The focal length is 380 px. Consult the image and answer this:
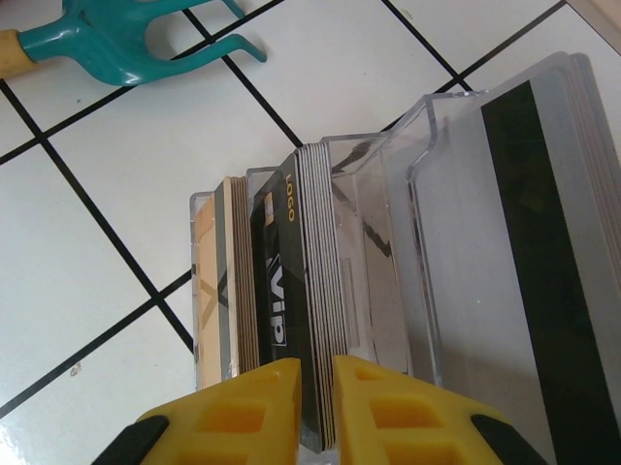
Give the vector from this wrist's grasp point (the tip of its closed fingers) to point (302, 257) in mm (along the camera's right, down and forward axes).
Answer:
(-4, -29, 14)

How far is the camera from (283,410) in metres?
0.067

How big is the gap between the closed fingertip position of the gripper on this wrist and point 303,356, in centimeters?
1.2

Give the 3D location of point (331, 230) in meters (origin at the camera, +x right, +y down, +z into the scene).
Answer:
(0.006, -0.002, 0.110)

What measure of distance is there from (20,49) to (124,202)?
82 millimetres

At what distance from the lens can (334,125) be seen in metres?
0.203

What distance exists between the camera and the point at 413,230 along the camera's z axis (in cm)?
11.1

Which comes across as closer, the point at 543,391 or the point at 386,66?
the point at 543,391

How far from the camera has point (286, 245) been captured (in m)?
0.114

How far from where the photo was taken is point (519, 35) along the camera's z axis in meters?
0.229

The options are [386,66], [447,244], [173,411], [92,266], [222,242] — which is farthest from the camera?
[386,66]

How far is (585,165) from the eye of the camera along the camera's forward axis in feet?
0.246

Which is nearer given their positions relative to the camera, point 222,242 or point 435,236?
point 435,236

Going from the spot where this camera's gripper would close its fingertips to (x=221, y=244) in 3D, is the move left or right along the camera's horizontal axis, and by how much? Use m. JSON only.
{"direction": "left", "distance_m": 0.031}

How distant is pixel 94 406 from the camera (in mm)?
162

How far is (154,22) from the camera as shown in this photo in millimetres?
206

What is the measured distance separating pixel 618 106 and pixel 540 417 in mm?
228

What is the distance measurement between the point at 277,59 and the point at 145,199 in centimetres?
10.3

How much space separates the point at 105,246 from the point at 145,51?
95 mm

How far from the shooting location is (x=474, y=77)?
21.9 centimetres

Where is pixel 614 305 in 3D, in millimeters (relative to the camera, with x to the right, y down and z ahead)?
(56, 13, 70)

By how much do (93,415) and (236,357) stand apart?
0.092 metres

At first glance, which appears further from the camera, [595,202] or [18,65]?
[18,65]

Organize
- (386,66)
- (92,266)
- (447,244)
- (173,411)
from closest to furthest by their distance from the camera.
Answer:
(173,411)
(447,244)
(92,266)
(386,66)

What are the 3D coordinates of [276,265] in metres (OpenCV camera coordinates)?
(-0.011, 0.009, 0.119)

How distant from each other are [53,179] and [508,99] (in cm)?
19.3

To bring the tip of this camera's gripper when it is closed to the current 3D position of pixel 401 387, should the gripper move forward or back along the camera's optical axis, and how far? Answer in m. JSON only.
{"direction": "back", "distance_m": 0.019}
